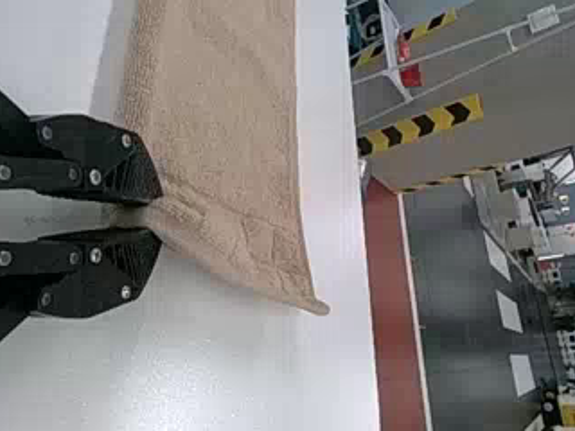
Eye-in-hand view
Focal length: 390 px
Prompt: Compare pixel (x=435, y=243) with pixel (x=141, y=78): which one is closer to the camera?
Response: Pixel (x=141, y=78)

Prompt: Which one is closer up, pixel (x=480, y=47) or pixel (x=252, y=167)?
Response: Pixel (x=252, y=167)

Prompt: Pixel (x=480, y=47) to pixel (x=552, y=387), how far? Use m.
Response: 8.81 m

